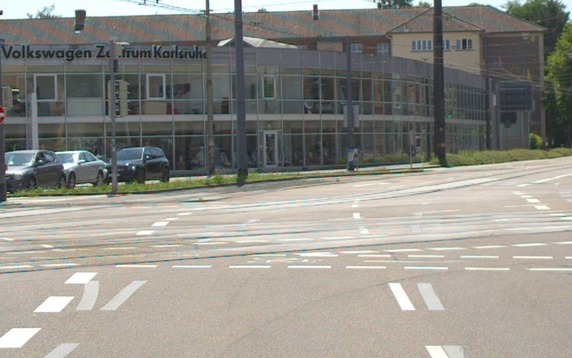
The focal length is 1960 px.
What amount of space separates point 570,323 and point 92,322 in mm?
4220

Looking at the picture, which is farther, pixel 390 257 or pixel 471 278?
pixel 390 257

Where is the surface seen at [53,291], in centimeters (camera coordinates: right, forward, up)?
(-238, 2002, -114)

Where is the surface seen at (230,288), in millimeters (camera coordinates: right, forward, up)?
(-573, 20365, -1130)

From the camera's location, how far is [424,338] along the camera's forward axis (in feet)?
52.4

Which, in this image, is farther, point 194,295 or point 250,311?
point 194,295

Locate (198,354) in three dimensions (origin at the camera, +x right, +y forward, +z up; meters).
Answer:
(-0.67, 14.90, -1.32)

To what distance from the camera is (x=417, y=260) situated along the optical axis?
958 inches

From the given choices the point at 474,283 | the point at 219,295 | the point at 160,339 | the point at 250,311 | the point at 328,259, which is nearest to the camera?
the point at 160,339

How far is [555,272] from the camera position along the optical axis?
2258 centimetres

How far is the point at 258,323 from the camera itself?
56.3ft

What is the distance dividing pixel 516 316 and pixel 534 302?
1.25 meters

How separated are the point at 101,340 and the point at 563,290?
20.5ft

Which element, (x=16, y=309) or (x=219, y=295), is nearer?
(x=16, y=309)

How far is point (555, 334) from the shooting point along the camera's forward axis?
16.3 meters

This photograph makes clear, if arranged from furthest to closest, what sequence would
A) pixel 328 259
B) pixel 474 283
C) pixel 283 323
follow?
pixel 328 259, pixel 474 283, pixel 283 323

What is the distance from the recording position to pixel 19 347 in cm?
1543

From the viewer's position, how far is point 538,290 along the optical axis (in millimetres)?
20295

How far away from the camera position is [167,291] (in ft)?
66.0

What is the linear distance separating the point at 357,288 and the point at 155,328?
414 cm

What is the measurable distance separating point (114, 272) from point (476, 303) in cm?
509

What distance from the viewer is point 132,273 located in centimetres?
2231

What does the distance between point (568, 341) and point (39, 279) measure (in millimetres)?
7701
